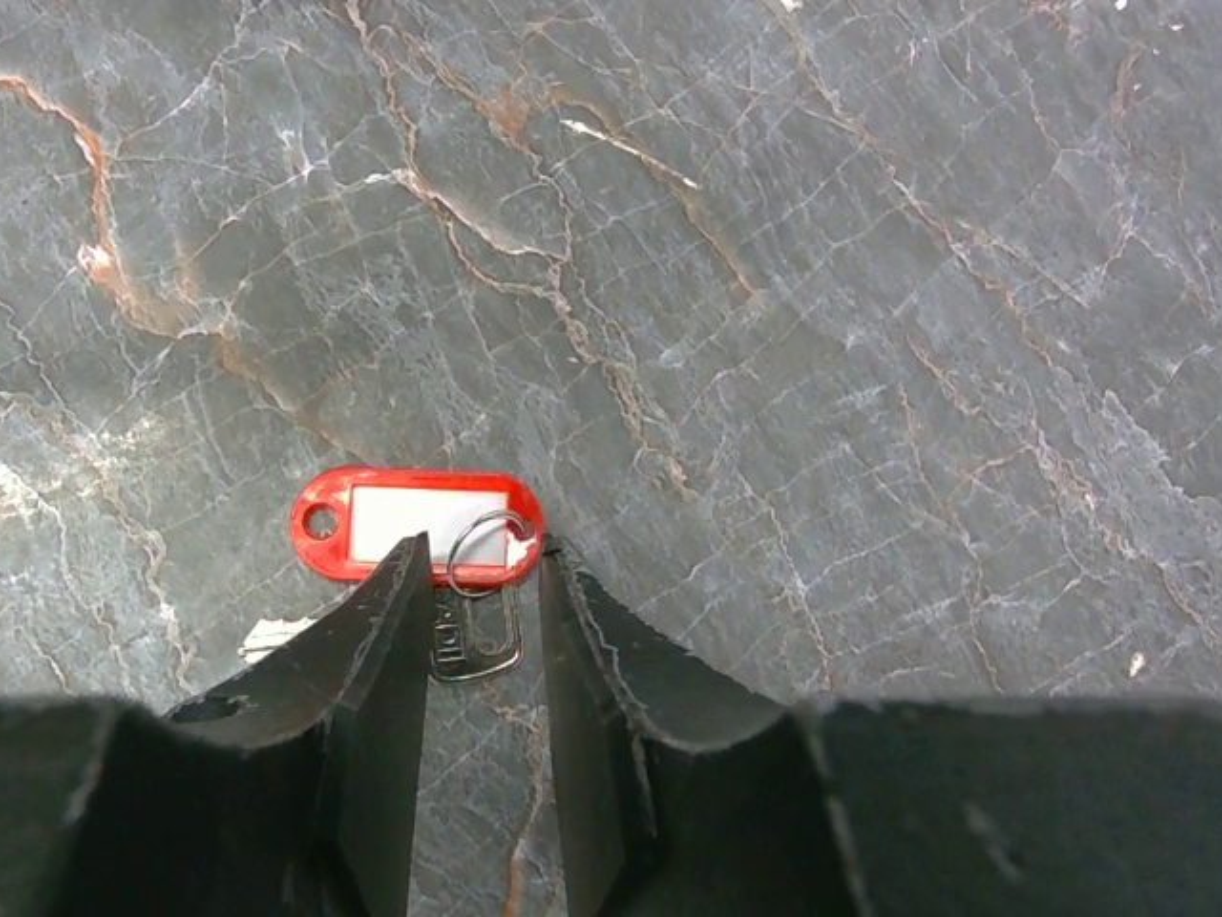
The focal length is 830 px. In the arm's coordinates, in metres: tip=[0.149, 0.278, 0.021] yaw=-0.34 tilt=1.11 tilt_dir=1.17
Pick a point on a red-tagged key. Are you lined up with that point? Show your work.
Red-tagged key: at (363, 507)
Going straight down, the gripper lands at: (478, 558)
Gap right in the picture ≈ -0.022 m
Gap up in the picture ≈ 0.010 m
Picture right, in the arm's axes = (cos(yaw), sin(yaw)) = (cos(-0.34), sin(-0.34)) = (0.943, -0.333)
Picture up, in the arm's axes = (-sin(yaw), cos(yaw)) = (0.333, 0.943)
Move = gap right × picture right + gap up × picture up = -0.022 × (0.943, -0.333) + 0.010 × (0.333, 0.943) = (-0.017, 0.017) m
Target = tip + move = (0.149, 0.278) + (-0.017, 0.017) = (0.132, 0.295) m
Distance to move = √((-0.017)² + 0.017²) = 0.024 m
Lined up (within 0.02 m)? 0.024 ≥ 0.02, so no
